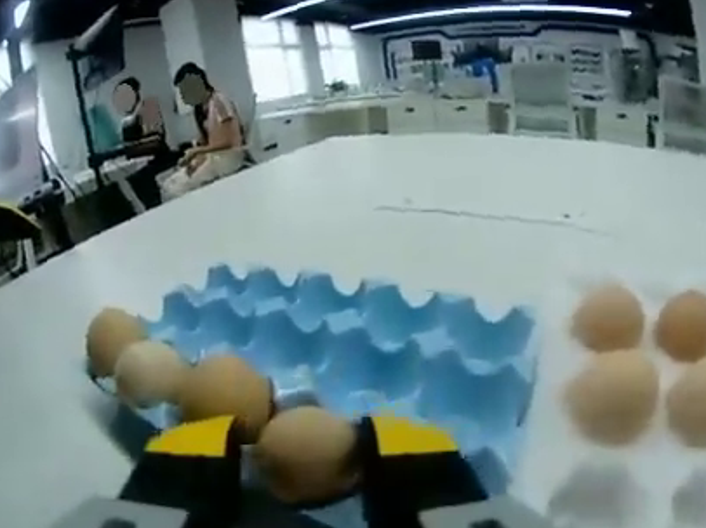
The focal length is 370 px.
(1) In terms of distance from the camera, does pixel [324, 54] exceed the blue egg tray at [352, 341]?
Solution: Yes.
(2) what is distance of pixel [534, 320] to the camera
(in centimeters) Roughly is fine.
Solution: About 18 cm from the camera.
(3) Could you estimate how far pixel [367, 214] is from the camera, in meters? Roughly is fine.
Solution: Roughly 0.44 m from the viewpoint.
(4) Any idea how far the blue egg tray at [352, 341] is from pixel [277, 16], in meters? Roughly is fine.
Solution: Somewhere around 6.33 m.
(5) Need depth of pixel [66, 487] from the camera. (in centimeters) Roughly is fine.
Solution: Depth: 12 cm.
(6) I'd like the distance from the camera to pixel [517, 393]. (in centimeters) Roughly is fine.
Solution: Close to 14 cm.
